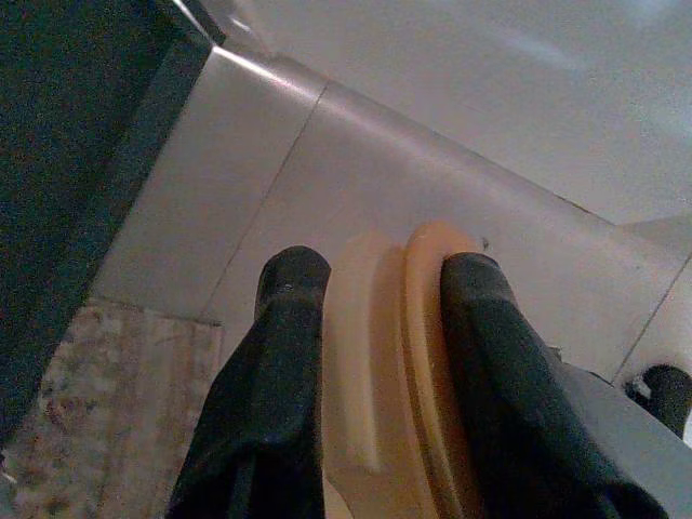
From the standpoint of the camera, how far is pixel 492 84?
0.41 metres

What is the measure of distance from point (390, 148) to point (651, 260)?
0.41 meters

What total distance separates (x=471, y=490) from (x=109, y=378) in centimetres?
78.4

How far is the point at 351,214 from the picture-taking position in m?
0.69

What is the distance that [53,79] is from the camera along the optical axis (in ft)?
1.69

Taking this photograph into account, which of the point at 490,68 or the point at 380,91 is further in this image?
the point at 380,91

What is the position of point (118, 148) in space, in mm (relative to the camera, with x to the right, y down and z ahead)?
(-360, -171, 689)

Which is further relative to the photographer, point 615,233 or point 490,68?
point 615,233

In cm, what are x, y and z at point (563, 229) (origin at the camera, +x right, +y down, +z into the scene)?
(31.1, -4.1, 64.2)

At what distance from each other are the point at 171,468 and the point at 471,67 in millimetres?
702

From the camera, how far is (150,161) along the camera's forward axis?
72.5cm

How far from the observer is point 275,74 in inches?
28.03

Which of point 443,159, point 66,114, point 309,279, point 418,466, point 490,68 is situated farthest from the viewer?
point 443,159

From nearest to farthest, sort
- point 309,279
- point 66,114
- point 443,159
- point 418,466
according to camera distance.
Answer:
point 418,466 → point 309,279 → point 66,114 → point 443,159

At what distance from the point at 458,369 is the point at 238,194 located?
0.68 meters

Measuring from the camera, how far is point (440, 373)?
70 millimetres

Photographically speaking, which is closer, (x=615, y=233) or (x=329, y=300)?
(x=329, y=300)

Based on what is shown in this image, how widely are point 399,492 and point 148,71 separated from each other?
2.399ft

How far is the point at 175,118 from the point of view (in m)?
0.72

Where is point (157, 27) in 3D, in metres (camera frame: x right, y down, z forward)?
(-0.268, -0.323, 0.618)

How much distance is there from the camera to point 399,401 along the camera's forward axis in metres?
0.07

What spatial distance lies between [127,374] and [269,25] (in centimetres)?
56.9

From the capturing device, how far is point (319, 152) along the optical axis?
69.9 centimetres
